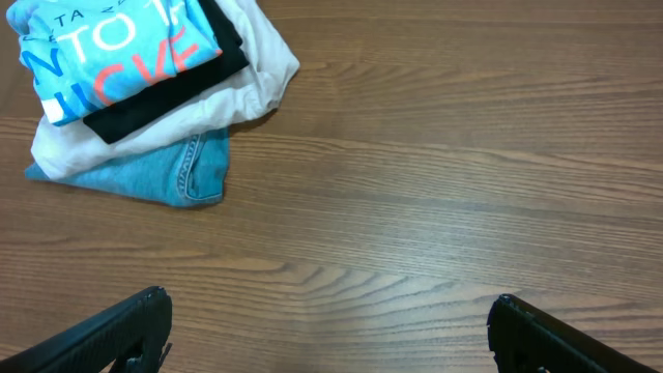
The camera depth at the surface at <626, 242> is 0.36 meters.
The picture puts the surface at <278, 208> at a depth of 0.40 meters.
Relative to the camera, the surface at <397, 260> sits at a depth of 0.37 meters.
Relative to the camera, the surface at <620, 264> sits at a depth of 0.35 meters.
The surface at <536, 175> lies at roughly 0.39 meters from the camera.
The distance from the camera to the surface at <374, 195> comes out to 0.40 meters.
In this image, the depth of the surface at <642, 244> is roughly 0.36 meters.
